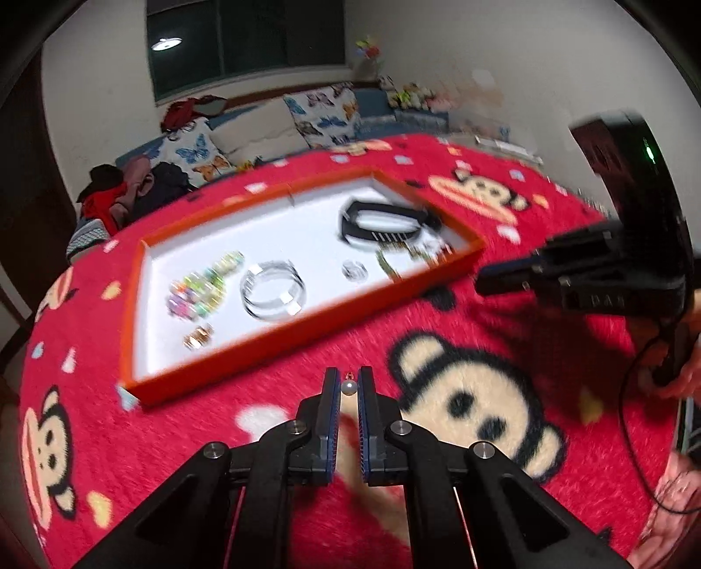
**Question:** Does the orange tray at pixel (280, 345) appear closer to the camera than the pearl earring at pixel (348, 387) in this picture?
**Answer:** no

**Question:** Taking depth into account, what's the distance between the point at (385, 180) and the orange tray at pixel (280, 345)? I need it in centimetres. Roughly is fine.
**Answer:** ~25 cm

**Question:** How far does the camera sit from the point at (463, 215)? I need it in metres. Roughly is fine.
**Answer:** ~0.31 m

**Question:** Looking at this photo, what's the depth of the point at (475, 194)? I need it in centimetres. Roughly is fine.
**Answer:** ~35 cm

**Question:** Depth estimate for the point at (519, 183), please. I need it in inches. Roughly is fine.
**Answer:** ~15 in

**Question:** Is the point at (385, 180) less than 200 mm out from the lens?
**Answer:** no

